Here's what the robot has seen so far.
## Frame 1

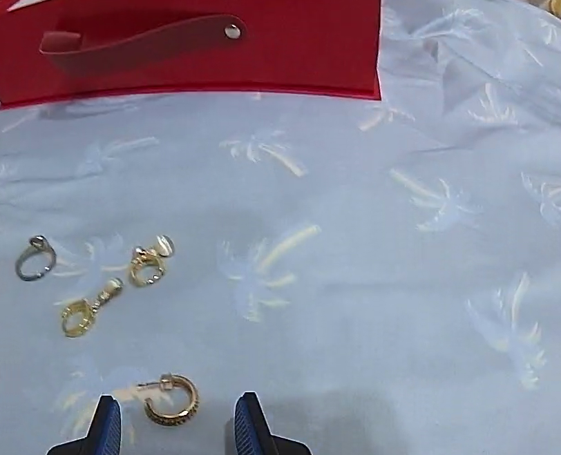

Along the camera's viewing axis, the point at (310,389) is 13.4 cm out.
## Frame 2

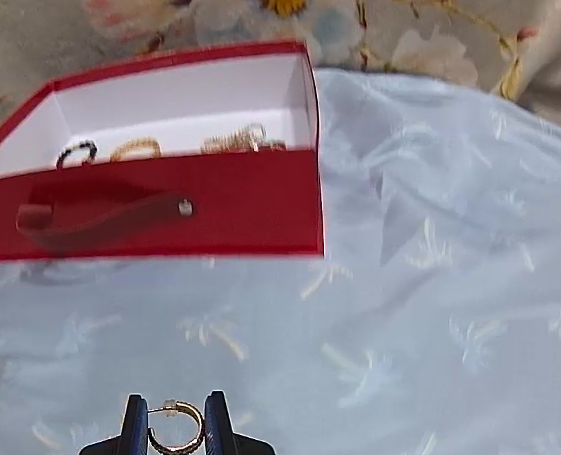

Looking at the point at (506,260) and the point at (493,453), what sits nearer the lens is the point at (493,453).
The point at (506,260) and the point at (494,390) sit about 12.5 cm from each other.
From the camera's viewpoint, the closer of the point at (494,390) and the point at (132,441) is the point at (132,441).
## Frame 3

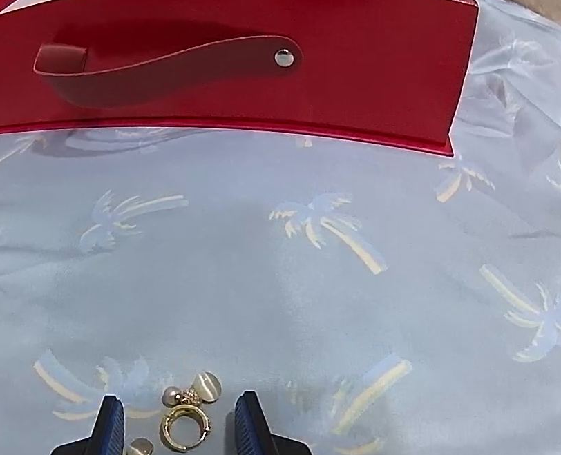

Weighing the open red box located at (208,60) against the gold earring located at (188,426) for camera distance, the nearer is the gold earring.
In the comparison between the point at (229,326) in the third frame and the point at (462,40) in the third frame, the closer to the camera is the point at (229,326) in the third frame.
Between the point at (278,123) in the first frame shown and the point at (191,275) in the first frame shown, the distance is 12.9 cm.
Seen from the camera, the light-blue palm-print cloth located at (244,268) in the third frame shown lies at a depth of 16.5 cm.
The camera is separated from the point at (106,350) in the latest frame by 13.4 cm.
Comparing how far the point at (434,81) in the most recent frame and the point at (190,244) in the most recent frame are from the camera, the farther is the point at (434,81) in the most recent frame.
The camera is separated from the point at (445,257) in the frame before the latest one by 30.9 cm.
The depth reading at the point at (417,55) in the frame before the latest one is 55.5 cm.
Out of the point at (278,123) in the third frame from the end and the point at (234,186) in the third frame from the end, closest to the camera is the point at (234,186) in the third frame from the end.
